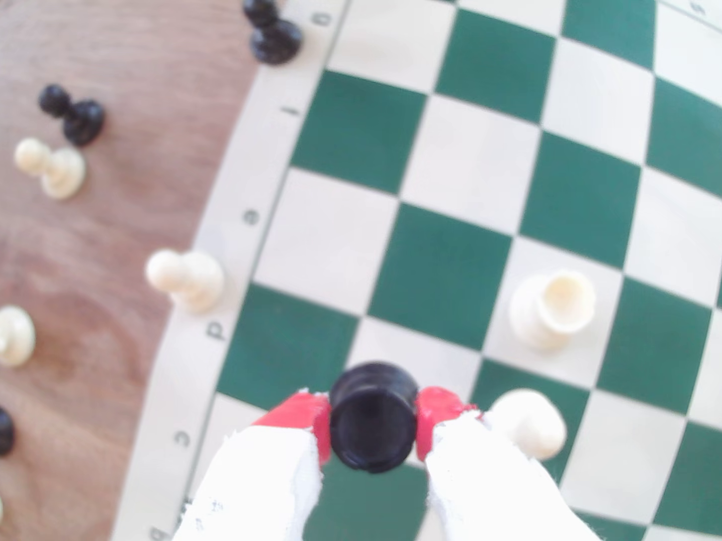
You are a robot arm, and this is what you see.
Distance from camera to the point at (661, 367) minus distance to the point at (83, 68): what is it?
-3.5 cm
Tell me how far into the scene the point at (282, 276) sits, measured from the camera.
19.1 cm
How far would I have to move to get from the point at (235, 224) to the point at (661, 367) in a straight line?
14.5 cm
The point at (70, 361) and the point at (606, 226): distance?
18.6 cm
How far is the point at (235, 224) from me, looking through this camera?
19.5 cm
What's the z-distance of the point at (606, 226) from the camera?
18.4 cm
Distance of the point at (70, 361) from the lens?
19.5 cm
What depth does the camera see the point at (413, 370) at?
18.3 cm
